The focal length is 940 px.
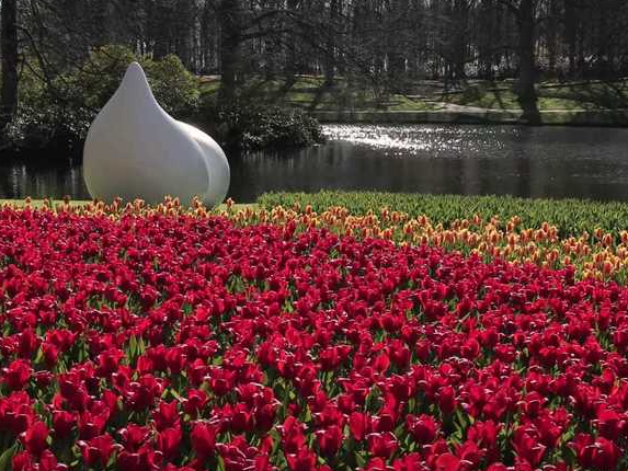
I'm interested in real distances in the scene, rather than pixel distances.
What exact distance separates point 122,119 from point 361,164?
13.5 metres

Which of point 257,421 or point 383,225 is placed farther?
point 383,225

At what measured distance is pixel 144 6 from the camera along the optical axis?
26932mm

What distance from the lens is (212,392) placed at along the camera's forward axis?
12.4 ft

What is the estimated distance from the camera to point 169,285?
5.67m

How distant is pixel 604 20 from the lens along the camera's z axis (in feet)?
166

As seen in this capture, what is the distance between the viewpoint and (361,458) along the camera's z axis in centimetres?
306

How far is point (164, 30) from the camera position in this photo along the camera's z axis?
27.9 meters

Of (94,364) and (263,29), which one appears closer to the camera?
(94,364)

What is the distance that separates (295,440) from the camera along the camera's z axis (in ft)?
9.47

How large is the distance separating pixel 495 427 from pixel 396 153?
2533 centimetres

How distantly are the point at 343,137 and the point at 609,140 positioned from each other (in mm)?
9250

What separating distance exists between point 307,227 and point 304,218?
574 mm

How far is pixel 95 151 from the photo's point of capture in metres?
12.7

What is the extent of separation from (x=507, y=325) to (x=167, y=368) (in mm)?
2063

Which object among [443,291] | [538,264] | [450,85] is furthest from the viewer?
[450,85]

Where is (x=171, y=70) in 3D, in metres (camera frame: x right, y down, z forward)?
(-5.04, -5.84, 33.42)

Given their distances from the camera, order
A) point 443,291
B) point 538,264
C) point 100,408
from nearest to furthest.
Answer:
1. point 100,408
2. point 443,291
3. point 538,264

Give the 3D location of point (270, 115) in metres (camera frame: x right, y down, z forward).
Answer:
(-1.41, -3.86, 30.32)

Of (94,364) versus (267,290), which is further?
(267,290)

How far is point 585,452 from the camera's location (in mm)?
2968

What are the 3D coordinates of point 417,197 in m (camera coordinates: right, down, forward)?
(1.41, -0.52, 12.85)

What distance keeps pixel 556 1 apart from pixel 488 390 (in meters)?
58.6
